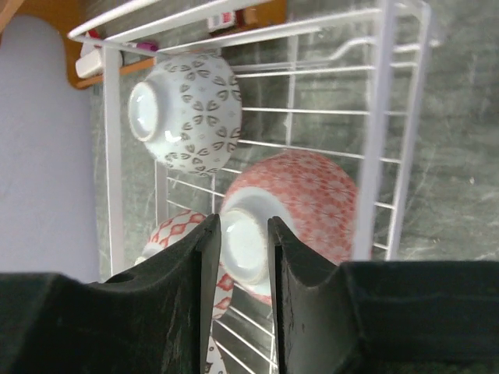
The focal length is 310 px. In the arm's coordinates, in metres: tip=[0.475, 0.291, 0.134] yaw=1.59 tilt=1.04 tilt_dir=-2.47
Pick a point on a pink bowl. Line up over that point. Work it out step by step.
Pink bowl: at (306, 187)
Where the gripper would land: (297, 208)
Error right in the picture: about -0.001 m
Error up in the picture: about 0.011 m
Picture right, in the arm's axes = (cos(yaw), sin(yaw)) = (cos(1.59), sin(1.59)) = (-0.019, 1.000)
Picture up, in the arm's axes = (-sin(yaw), cos(yaw)) = (-1.000, -0.019)
Move = error right * picture right + error up * picture up = -0.001 * (-0.019, 1.000) + 0.011 * (-1.000, -0.019) = (-0.011, -0.001) m
Goal = tip + move = (0.475, 0.291) + (-0.011, -0.001) = (0.464, 0.290) m
Distance to move = sqrt((-0.011)^2 + (-0.001)^2) = 0.011 m
Lined up before moving (within 0.02 m)? 0.011 < 0.02, so yes
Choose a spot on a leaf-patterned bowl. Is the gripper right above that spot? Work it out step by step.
Leaf-patterned bowl: at (184, 111)
Where the gripper would land: (297, 208)
Error right in the picture: about -0.106 m
Error up in the picture: about 0.063 m
Picture right, in the arm's axes = (cos(yaw), sin(yaw)) = (cos(1.59), sin(1.59)) = (-0.019, 1.000)
Picture up, in the arm's axes = (-sin(yaw), cos(yaw)) = (-1.000, -0.019)
Move = error right * picture right + error up * picture up = -0.106 * (-0.019, 1.000) + 0.063 * (-1.000, -0.019) = (-0.061, -0.107) m
Goal = tip + move = (0.475, 0.291) + (-0.061, -0.107) = (0.414, 0.184) m
Distance to move = sqrt((-0.061)^2 + (-0.107)^2) = 0.123 m
Lined up (within 0.02 m)? 0.123 >= 0.02, so no
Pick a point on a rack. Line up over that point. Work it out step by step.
Rack: at (385, 15)
Where the gripper would land: (297, 208)
Error right in the picture: about 0.057 m
Error up in the picture: about 0.083 m
Picture right, in the arm's axes = (cos(yaw), sin(yaw)) = (cos(1.59), sin(1.59)) = (-0.019, 1.000)
Picture up, in the arm's axes = (-sin(yaw), cos(yaw)) = (-1.000, -0.019)
Move = error right * picture right + error up * picture up = 0.057 * (-0.019, 1.000) + 0.083 * (-1.000, -0.019) = (-0.084, 0.055) m
Goal = tip + move = (0.475, 0.291) + (-0.084, 0.055) = (0.391, 0.346) m
Distance to move = sqrt((-0.084)^2 + 0.055^2) = 0.100 m
Lined up before moving (within 0.02 m)? 0.100 >= 0.02, so no
